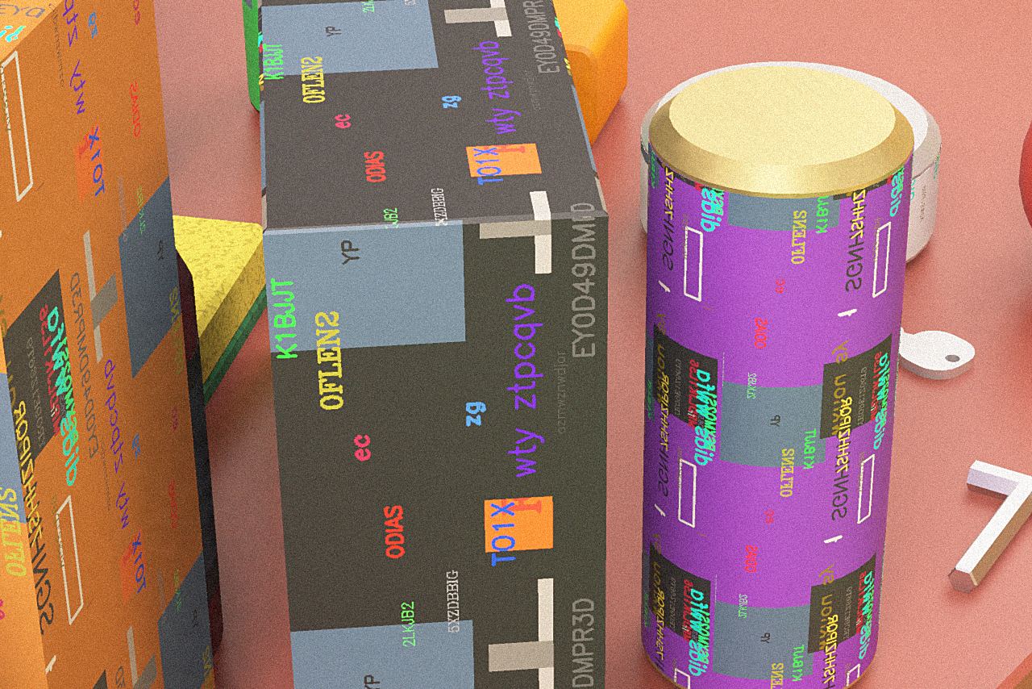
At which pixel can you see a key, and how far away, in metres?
[935,354], 0.698 metres

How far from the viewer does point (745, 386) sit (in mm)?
529

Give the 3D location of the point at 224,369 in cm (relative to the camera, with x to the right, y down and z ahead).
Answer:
(-7.7, 0.7, 69.6)

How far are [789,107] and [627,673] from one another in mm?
138

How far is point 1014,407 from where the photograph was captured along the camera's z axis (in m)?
0.681

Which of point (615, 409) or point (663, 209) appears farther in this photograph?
point (615, 409)

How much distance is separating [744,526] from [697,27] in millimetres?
369

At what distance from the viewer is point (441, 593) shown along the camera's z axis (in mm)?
483

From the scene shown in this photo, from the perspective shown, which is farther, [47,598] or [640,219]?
[640,219]

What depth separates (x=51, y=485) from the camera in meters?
0.447

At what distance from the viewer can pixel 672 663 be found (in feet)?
1.891

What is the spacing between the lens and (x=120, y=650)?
489 millimetres

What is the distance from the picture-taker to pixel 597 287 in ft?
1.485

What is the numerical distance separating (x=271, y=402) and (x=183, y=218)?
0.067m

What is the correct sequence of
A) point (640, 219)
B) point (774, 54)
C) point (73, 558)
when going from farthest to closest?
point (774, 54), point (640, 219), point (73, 558)

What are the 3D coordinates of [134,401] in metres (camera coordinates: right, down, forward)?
(-0.070, 0.010, 0.480)

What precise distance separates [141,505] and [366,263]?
7.6 cm

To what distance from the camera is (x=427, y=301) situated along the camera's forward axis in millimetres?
451
